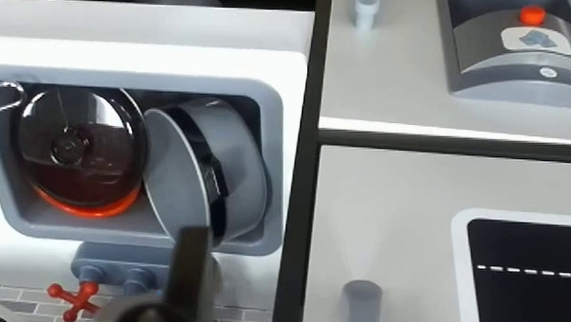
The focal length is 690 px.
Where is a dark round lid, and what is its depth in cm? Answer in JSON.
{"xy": [82, 139], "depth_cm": 57.8}
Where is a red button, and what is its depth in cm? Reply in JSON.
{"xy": [532, 13], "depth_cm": 48.4}
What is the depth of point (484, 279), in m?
0.345
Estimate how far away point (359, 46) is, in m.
0.507
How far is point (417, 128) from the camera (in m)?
0.433
